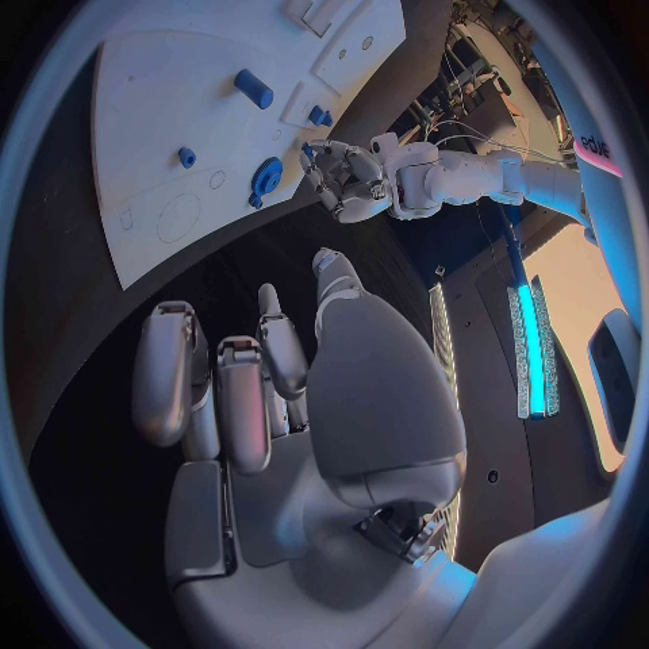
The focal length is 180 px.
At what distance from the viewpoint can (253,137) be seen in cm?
17.5

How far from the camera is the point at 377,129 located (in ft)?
1.50

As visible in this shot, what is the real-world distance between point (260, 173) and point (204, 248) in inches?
5.87

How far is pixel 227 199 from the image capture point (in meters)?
0.23

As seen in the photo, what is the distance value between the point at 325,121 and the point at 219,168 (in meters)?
0.18

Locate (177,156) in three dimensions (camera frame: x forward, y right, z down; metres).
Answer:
(0.113, -0.134, -0.128)

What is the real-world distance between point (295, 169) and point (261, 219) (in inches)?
4.96

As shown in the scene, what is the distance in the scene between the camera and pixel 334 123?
281 millimetres

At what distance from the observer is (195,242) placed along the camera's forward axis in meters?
0.25

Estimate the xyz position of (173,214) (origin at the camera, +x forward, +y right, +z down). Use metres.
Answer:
(0.161, -0.173, -0.105)

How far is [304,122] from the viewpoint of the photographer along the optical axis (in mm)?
214

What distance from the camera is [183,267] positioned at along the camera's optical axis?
0.26 meters

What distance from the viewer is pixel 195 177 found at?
0.15m

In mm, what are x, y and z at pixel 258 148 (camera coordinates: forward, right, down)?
(199, -83, -195)

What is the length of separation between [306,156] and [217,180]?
155 millimetres

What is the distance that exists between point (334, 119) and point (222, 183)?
0.809ft

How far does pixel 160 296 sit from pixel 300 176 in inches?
13.85

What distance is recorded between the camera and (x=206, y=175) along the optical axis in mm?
163
